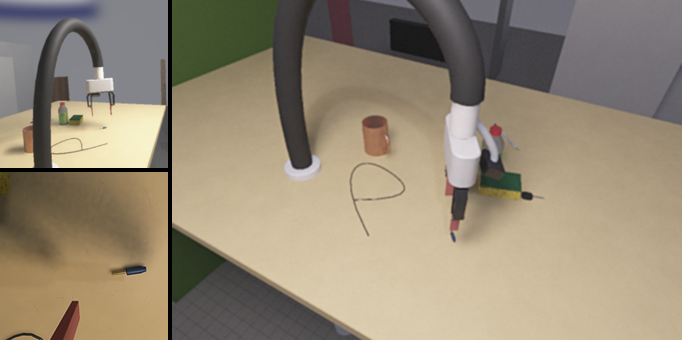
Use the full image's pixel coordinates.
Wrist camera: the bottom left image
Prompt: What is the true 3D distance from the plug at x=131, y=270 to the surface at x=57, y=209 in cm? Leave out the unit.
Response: 10.3

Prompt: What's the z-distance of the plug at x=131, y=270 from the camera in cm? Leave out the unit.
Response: 15.6

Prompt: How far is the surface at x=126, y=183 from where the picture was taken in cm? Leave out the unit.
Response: 14.7

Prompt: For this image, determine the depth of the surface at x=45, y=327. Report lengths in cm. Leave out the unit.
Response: 20.5

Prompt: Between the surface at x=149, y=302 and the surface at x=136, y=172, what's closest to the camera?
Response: surface at x=136, y=172

